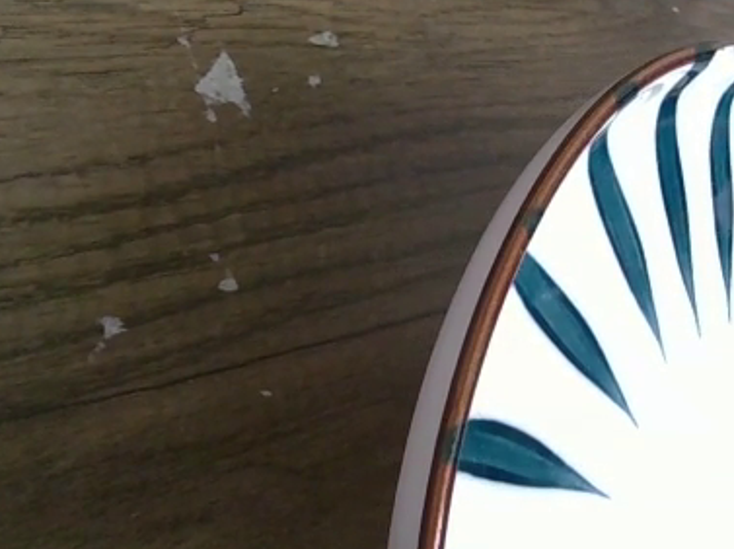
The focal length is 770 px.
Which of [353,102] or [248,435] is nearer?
[248,435]

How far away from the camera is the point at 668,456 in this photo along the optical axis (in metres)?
0.129

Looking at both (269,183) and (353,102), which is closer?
(269,183)

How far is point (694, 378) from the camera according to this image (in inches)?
5.37

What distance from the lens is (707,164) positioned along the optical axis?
143mm

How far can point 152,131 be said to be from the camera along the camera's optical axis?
205 mm

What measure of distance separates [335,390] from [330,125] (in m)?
0.082

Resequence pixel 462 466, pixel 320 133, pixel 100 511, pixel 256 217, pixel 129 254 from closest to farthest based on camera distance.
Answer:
pixel 462 466 → pixel 100 511 → pixel 129 254 → pixel 256 217 → pixel 320 133

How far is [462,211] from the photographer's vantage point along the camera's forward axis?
0.258 metres

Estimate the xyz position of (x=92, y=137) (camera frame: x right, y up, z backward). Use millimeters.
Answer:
(-68, 34, -195)

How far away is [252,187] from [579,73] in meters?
0.168

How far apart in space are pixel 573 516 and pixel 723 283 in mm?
62

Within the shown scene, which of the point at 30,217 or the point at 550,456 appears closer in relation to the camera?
the point at 550,456

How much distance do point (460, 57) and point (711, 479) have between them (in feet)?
0.612

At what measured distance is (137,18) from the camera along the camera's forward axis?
21.2cm

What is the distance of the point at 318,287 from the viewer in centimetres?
21.9

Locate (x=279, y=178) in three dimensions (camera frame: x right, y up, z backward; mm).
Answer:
(-25, 27, -222)

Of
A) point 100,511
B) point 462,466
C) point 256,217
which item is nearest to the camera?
point 462,466

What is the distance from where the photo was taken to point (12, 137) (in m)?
0.185

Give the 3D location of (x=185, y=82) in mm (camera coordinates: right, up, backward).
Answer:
(-49, 52, -215)

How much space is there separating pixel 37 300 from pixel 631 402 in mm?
131

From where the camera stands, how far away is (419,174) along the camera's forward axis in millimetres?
253

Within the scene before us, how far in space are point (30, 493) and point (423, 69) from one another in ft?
0.595
